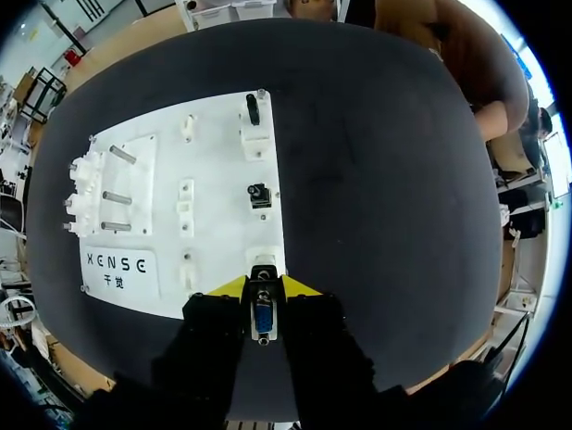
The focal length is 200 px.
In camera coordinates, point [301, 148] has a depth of 7.9 in.
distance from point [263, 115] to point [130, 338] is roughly 12.8 in
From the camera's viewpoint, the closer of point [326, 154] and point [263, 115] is point [263, 115].
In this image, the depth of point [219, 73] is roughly 8.2 in.
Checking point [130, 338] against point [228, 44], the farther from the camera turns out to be point [228, 44].
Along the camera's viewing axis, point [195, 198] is 7.1 in out.
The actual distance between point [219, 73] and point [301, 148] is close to 6.4 in.
